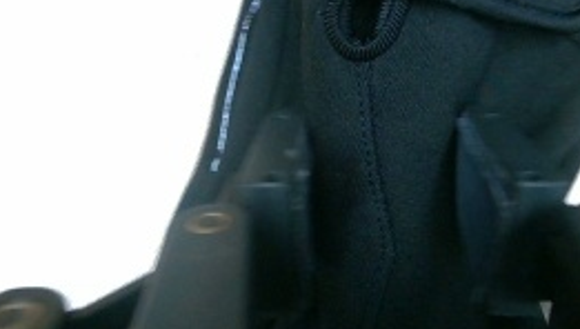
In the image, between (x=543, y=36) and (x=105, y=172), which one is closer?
(x=543, y=36)

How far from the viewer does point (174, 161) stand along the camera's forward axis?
11.6 centimetres

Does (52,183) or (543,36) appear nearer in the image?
(543,36)

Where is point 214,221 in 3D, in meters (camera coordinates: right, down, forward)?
(-0.011, 0.008, 0.073)

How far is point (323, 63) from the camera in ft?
0.296

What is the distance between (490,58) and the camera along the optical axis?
8.8cm

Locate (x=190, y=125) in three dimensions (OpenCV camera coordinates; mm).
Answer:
(-23, -9, 115)

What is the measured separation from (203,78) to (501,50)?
0.216ft

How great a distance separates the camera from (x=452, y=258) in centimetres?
9.4

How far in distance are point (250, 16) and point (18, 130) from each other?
63 millimetres

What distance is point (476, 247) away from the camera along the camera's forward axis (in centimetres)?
8.0

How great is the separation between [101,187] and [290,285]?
2.32 inches

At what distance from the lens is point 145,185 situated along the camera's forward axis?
0.384 feet

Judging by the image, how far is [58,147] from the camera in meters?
0.120

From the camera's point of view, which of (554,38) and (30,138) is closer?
(554,38)

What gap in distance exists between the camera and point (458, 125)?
88 millimetres

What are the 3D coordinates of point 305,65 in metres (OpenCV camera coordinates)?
(0.003, -0.019, 0.093)

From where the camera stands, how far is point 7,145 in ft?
0.398

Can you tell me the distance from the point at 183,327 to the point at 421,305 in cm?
5.6

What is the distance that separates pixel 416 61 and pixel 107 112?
73mm
